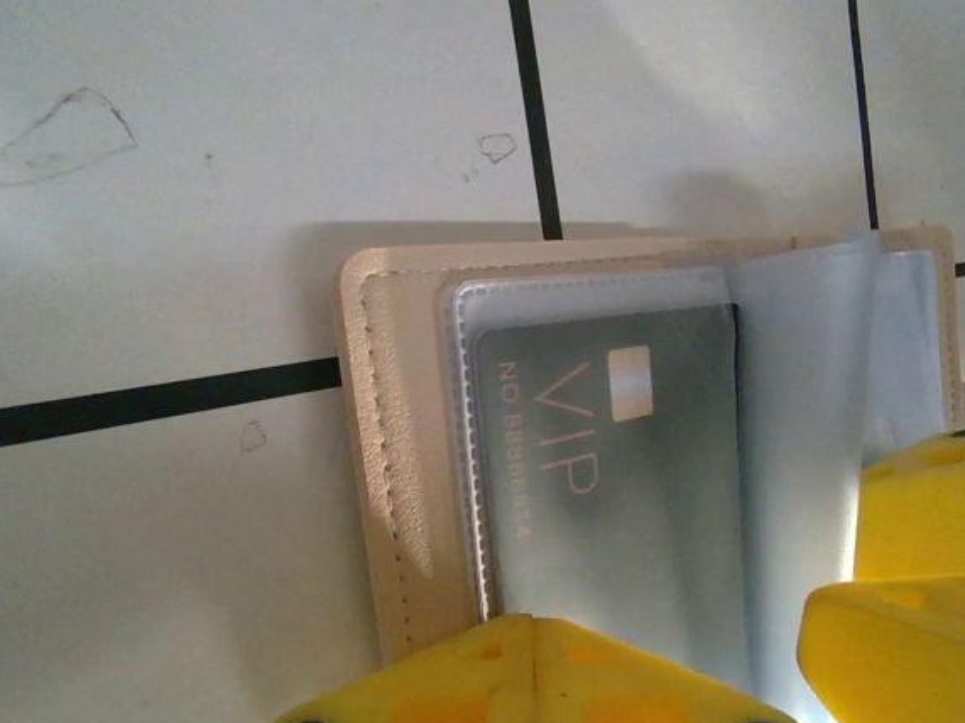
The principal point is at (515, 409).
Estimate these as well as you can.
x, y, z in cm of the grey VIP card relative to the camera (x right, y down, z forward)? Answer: (1.4, 0.1, 10.2)
